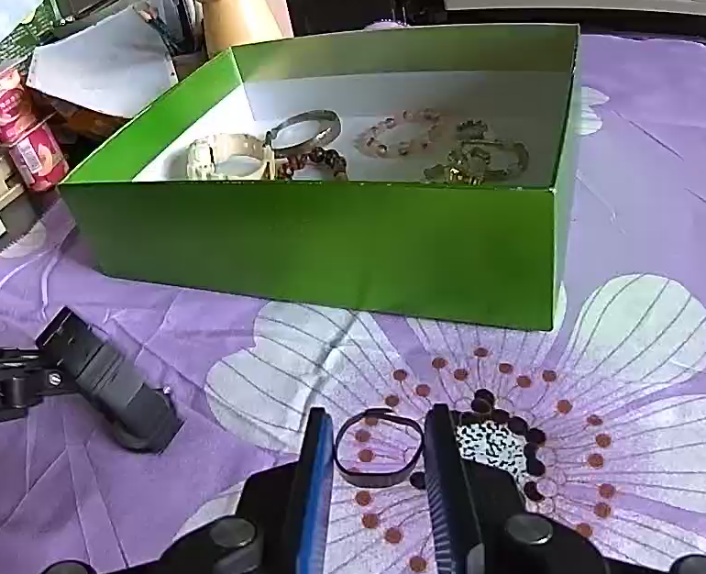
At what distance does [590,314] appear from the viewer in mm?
238

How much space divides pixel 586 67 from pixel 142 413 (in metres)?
0.434

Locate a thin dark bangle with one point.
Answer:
(378, 451)

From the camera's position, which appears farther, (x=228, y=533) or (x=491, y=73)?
(x=491, y=73)

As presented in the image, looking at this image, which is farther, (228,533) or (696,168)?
(696,168)

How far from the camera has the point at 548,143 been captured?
13.46 inches

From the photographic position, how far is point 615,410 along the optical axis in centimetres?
19.8

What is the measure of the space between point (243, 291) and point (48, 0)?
1.952 ft

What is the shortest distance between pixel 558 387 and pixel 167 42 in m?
0.459

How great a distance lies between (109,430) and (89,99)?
316 millimetres

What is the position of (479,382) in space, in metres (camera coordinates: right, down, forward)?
(0.051, 0.039, 0.224)

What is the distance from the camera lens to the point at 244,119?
0.456 m

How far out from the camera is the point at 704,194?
0.914ft

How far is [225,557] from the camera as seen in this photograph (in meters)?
0.073

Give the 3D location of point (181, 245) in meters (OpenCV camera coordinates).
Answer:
(-0.090, -0.022, 0.286)

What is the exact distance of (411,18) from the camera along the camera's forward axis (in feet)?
5.919

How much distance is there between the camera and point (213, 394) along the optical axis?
0.251m

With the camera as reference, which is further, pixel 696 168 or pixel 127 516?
pixel 696 168
